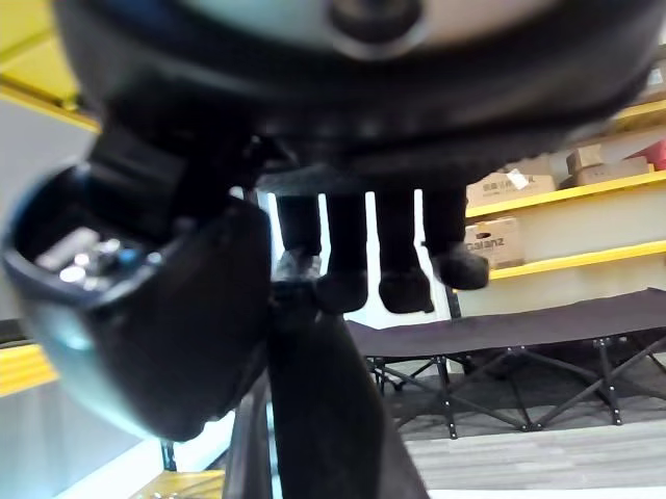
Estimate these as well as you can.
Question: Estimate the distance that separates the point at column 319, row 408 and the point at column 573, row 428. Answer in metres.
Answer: 1.764 metres

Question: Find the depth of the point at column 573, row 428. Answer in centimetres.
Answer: 133.8 centimetres

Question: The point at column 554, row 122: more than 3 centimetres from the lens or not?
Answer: yes

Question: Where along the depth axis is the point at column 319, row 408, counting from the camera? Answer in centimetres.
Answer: 7.3 centimetres

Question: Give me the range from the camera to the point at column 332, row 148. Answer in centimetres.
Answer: 5.7 centimetres

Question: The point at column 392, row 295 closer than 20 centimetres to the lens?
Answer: yes

